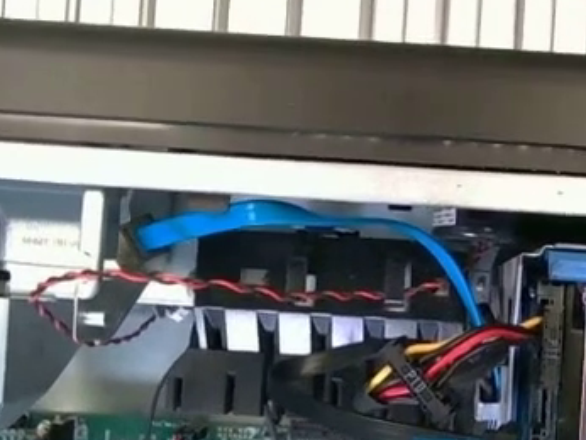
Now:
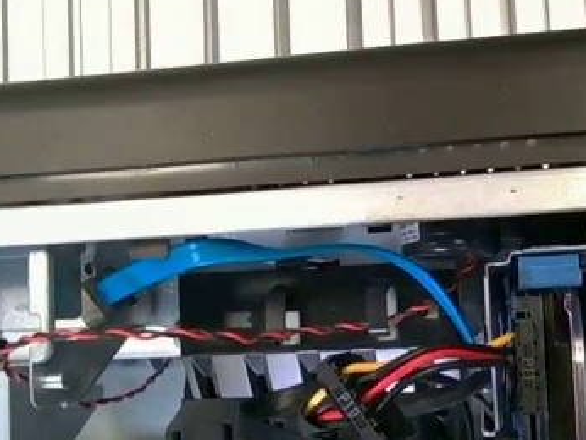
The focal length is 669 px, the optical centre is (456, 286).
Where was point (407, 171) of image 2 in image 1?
[460, 163]
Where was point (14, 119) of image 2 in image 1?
[88, 60]
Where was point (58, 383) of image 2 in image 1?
[99, 320]
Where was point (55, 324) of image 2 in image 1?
[103, 263]
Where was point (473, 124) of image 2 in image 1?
[532, 129]
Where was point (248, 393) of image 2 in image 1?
[254, 347]
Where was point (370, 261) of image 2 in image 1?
[393, 236]
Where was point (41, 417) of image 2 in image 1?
[35, 352]
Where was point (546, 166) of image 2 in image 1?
[585, 175]
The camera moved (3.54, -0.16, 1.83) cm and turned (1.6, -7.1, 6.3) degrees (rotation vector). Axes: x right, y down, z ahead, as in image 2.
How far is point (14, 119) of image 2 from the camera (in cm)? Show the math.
Match in image 1: (88, 60)
Lens distortion: too large to triangulate
Depth by eye: about 18.1 cm
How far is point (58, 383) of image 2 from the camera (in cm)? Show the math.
Match in image 1: (99, 320)
Lens distortion: small
With the camera's turn undone = (99, 320) rotated by (-1.6, 7.1, -6.3) degrees = (205, 369)
Parallax in x = 205 - 58 = 147 px
Pixels from centre = 205 - 456 = -251 px
Depth = (focal length * move right - pixels from centre * move ahead) / parallax = (669 * 3.54 - (-251) * 1.83) / 147 = (2368.26 - (-459.33)) / 147 = 2827.59 / 147 = 19.2 cm
